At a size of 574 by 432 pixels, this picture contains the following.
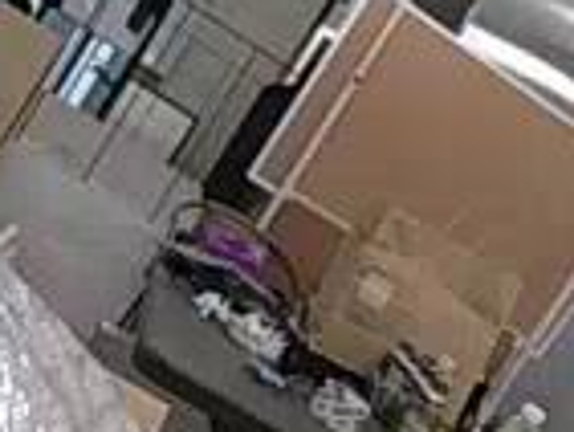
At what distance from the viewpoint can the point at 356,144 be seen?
11.457 ft

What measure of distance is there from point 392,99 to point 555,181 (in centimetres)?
76.2

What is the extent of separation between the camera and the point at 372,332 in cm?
180.4

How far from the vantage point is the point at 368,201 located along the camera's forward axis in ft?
11.571

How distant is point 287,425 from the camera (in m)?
1.261

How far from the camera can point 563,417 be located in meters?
5.015

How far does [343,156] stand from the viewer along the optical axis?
11.451 ft

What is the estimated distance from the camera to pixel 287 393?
140.7cm

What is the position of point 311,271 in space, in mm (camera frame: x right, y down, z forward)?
(96, 218, 3497)

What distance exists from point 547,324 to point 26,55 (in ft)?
7.647

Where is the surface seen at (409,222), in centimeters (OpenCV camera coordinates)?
(25.0, 1.3, 181.5)

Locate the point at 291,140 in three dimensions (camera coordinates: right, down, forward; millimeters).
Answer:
(16, -292, 3448)

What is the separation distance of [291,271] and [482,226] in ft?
2.687

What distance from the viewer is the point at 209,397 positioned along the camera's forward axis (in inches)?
47.54

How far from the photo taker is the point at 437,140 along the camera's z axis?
138.85 inches
